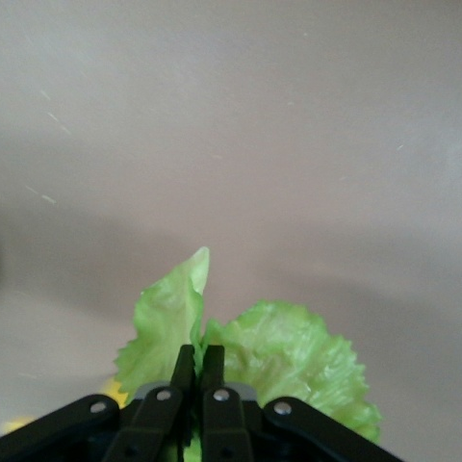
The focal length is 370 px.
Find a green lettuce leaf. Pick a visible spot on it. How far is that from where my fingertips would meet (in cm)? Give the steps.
Where the fingertips would meet: at (204, 368), depth ≈ 16.4 cm
Green lettuce leaf: at (282, 351), depth ≈ 16.8 cm
Ahead = object depth − fingertip depth = 16.8 − 16.4 = 0.4 cm
Right of the fingertips ≈ 3.5 cm
Down from the fingertips ≈ -0.6 cm
Total distance = √(ahead² + right² + down²) = √(0.4² + 3.5² + (-0.6)²) = 3.6 cm
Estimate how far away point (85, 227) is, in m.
0.364
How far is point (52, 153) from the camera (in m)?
0.349
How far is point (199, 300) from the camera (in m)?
0.172
